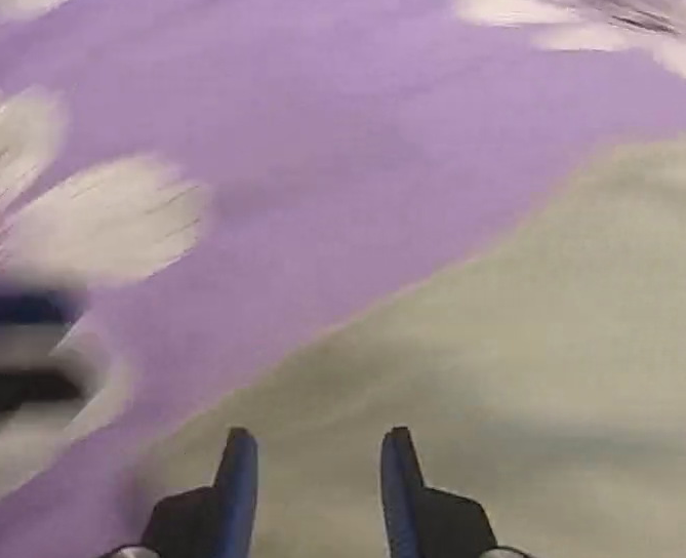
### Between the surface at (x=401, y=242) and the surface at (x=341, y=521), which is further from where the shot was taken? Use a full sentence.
Of the surface at (x=341, y=521) and the surface at (x=401, y=242), the more distant from the viewpoint is the surface at (x=401, y=242).

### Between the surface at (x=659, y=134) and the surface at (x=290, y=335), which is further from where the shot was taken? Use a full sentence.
Of the surface at (x=290, y=335) and the surface at (x=659, y=134), the more distant from the viewpoint is the surface at (x=659, y=134).

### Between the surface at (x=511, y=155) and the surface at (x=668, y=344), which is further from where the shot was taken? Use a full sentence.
Of the surface at (x=668, y=344) and the surface at (x=511, y=155), the more distant from the viewpoint is the surface at (x=511, y=155).

